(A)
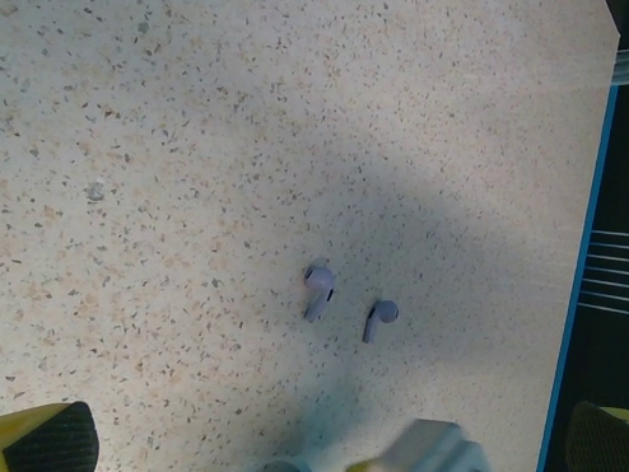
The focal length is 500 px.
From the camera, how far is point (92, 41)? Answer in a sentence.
The depth is 19.4 centimetres.

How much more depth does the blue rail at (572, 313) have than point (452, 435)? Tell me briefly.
49.9 centimetres more distance.

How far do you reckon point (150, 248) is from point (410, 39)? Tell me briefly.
approx 23.2 centimetres

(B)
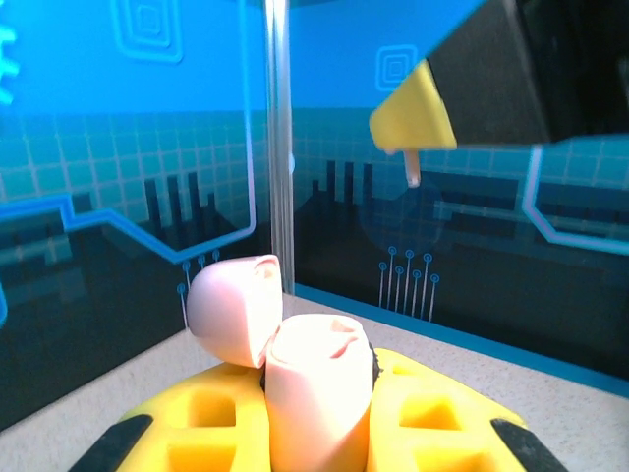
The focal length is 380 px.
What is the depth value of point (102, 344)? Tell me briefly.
About 60.3 centimetres.

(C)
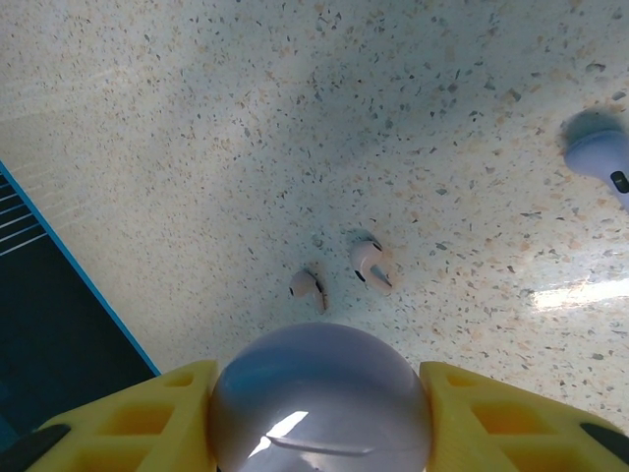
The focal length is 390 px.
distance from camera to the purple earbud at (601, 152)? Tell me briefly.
Roughly 10.8 centimetres from the viewpoint.

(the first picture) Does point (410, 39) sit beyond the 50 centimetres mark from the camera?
No

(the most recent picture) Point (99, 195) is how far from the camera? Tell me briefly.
37.7 centimetres, roughly.

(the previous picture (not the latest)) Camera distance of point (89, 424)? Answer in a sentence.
I'd say 51.3 centimetres.

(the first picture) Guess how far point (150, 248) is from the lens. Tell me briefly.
21.9 centimetres.

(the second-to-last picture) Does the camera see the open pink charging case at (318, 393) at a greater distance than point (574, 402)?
No

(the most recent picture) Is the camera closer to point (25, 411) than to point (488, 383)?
No

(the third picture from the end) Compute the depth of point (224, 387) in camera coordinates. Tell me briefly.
Approximately 25.6 centimetres.

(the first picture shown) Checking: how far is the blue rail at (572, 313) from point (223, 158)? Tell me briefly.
Roughly 63.9 centimetres in a straight line.

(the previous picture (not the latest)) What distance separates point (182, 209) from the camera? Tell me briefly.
68.8 centimetres or so.

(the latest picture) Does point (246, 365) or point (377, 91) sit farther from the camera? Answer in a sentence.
Point (377, 91) sits farther back.

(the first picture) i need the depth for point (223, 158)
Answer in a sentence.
It's roughly 24.2 centimetres from the lens.

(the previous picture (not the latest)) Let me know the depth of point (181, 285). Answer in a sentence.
The depth is 71.4 centimetres.

